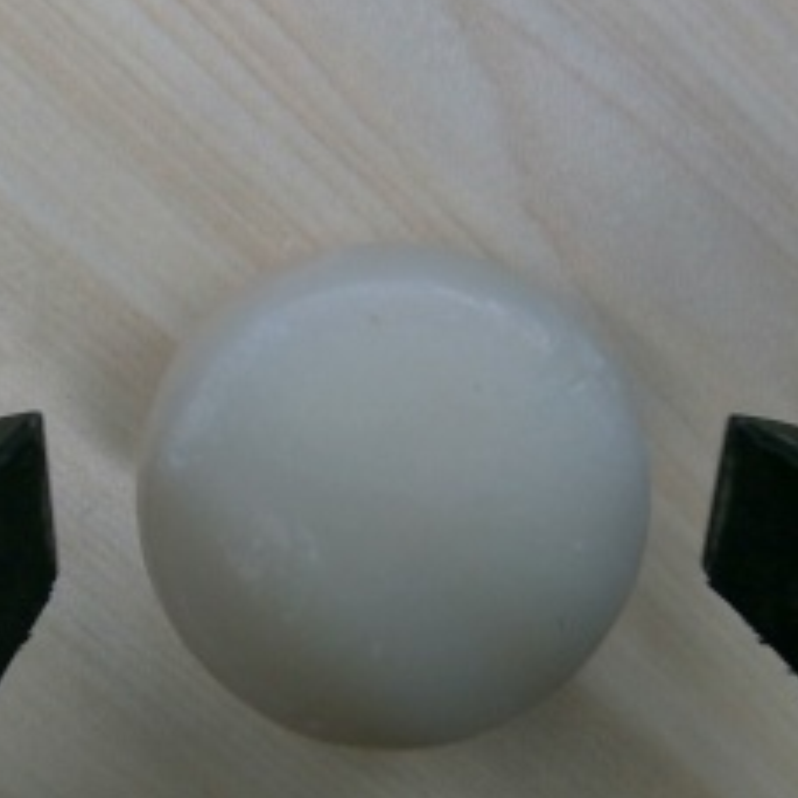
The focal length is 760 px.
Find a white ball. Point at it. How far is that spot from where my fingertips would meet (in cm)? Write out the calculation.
Where the fingertips would meet: pixel (373, 442), depth ≈ 11.2 cm
White ball: pixel (393, 477), depth ≈ 9.2 cm
Ahead = object depth − fingertip depth = 9.2 − 11.2 = -2.0 cm
Right of the fingertips ≈ 0.1 cm
Down from the fingertips ≈ 0.3 cm
Straight-line distance = √(ahead² + right² + down²) = √((-2.0)² + 0.1² + 0.3²) = 2.0 cm
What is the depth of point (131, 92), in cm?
11.8
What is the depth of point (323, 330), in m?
0.091
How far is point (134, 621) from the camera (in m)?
0.133
